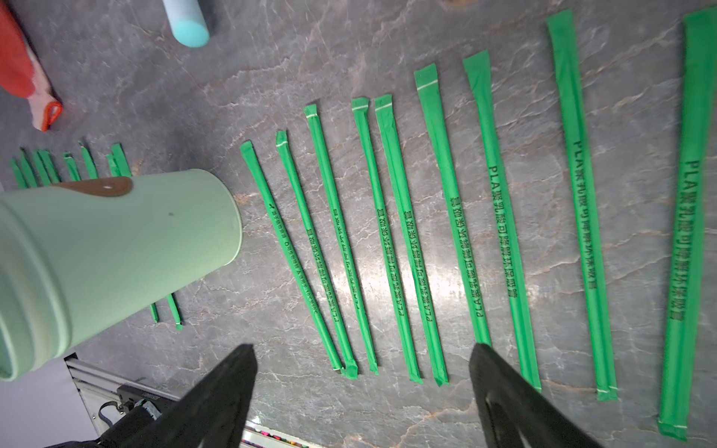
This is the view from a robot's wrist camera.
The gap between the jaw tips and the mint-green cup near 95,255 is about 7.3in.
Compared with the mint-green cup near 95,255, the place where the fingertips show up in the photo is lower.
